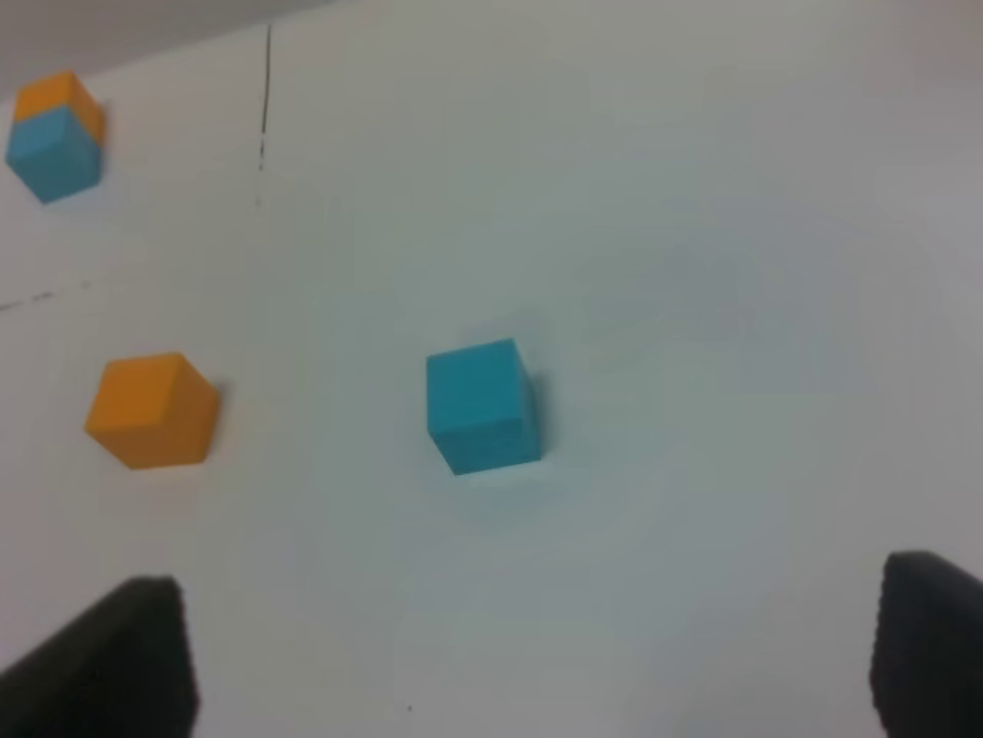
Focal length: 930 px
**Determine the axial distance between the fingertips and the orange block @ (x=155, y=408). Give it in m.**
Counting only the direction the gripper points, the orange block @ (x=155, y=408) is ahead of the jaw tips by 0.283m.

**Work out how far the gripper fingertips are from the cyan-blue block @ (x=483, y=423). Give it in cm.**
The cyan-blue block @ (x=483, y=423) is located 24.3cm from the end effector's fingertips.

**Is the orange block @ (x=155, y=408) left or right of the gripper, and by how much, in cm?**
Seen from the wrist camera, the orange block @ (x=155, y=408) is offset from the fingertips by 14.4cm left.

